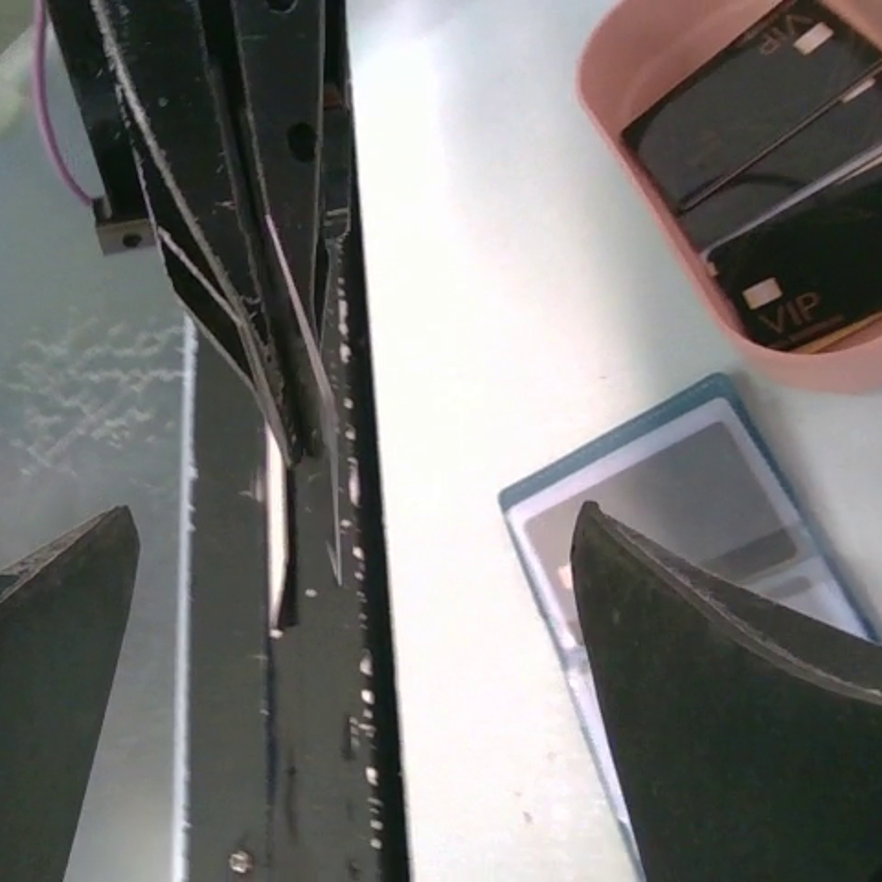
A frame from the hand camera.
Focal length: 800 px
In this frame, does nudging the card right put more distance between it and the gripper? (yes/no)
Yes
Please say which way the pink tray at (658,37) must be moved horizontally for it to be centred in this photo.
Left
